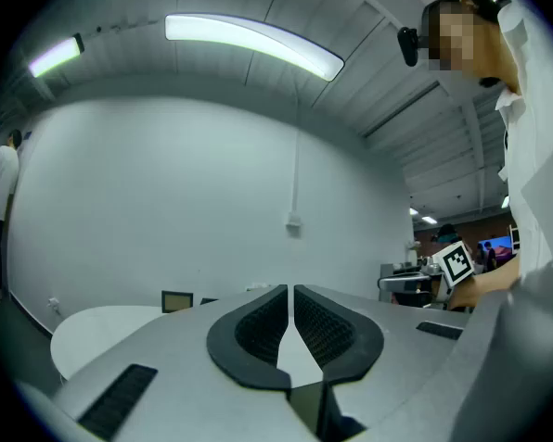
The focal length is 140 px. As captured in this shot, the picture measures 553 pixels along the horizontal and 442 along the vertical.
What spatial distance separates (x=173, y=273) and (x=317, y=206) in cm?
102.5

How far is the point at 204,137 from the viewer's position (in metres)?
0.83

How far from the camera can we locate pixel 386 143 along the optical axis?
48.31 inches

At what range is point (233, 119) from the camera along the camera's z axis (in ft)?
3.01

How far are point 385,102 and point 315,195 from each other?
1.31 m

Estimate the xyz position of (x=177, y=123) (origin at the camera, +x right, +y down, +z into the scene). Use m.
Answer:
(-0.729, -0.698, 0.781)

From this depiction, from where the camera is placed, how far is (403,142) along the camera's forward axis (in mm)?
1291

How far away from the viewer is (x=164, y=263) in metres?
0.65

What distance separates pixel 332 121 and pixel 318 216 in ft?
3.79

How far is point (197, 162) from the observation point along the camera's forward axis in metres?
0.79

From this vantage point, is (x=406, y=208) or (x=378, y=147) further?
(x=406, y=208)

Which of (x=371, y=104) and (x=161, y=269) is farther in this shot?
(x=371, y=104)

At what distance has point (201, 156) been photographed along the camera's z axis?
0.81 metres

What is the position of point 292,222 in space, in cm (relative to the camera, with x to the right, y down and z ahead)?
(10.2, 1.2, 87.9)

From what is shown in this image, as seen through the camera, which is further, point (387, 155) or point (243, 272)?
point (387, 155)

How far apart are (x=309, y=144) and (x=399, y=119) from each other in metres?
1.12

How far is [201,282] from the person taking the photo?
0.70 meters

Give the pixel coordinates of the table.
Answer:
(90, 328)
